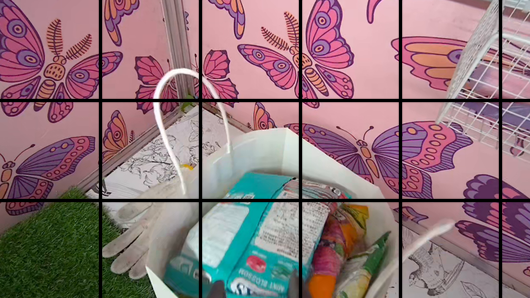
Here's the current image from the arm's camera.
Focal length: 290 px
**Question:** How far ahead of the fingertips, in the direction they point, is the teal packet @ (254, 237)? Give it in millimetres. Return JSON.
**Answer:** {"result_mm": 116}

